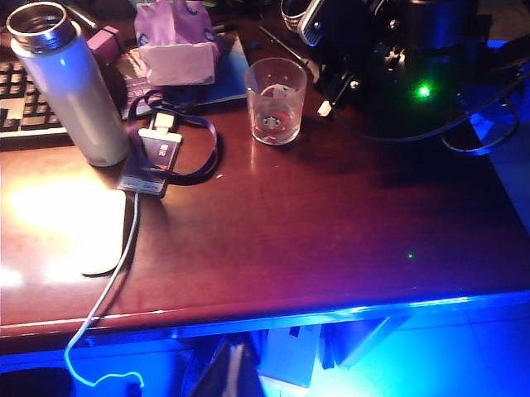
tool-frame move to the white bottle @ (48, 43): 206 millimeters left, then 36 millimeters up, then 319 millimeters forward
